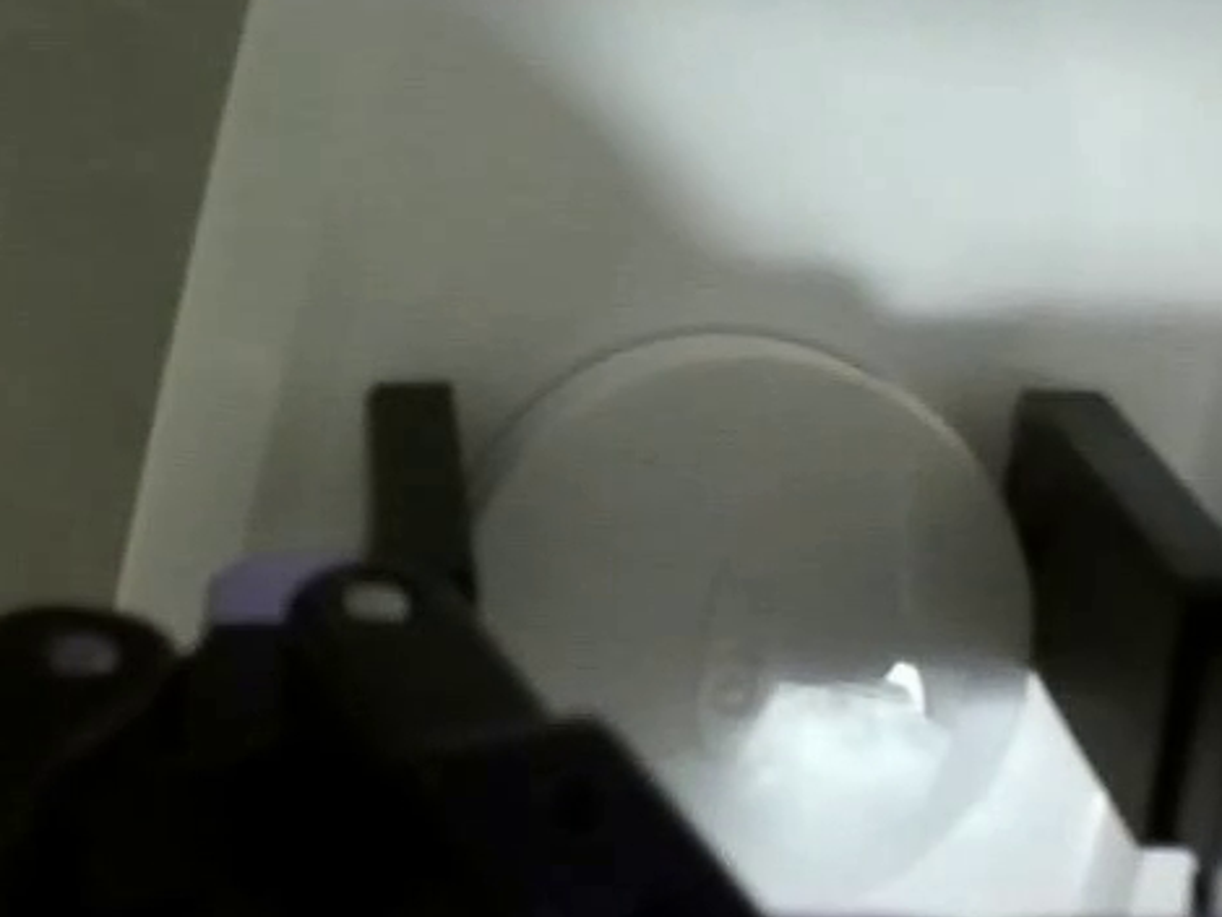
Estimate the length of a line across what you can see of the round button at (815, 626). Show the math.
Physical size ≈ 5.3 cm
Edges: (563, 383), (989, 794)
Size in pixels = √((989 - 563)² + (794 - 383)²) = 592 px
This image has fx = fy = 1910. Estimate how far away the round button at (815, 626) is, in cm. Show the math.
Depth = focal length · physical size / size in pixels = 1910 · 5.3 / 592 = 17.1 cm
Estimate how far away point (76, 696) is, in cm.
11.2
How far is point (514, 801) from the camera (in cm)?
9.7
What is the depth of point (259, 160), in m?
0.172
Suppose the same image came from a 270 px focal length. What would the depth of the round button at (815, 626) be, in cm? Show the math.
Depth = focal length · physical size / size in pixels = 270 · 5.3 / 592 = 2.4 cm
